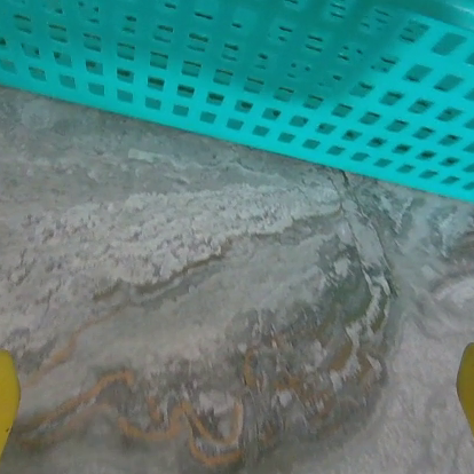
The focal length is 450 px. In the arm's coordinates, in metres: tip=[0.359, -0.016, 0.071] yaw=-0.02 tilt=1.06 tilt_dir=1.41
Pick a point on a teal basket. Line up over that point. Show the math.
Teal basket: pixel (421, 56)
Spot straight below the gripper: (195, 411)
Offset right in the image ≈ 0.044 m
Offset up in the image ≈ 0.077 m
Image right, in the arm's axes = (cos(yaw), sin(yaw)) = (cos(-0.02), sin(-0.02)) = (1.000, -0.020)
Image up, in the arm's axes = (-sin(yaw), cos(yaw)) = (0.020, 1.000)
Move = offset right × image right + offset up × image up = 0.044 × (1.000, -0.020) + 0.077 × (0.020, 1.000) = (0.046, 0.076) m
New position = tip + move = (0.359, -0.016) + (0.046, 0.076) = (0.405, 0.060) m
Distance to move = √(0.046² + 0.076²) = 0.089 m
Lined up before moving (within 0.02 m)? 0.089 ≥ 0.02, so no
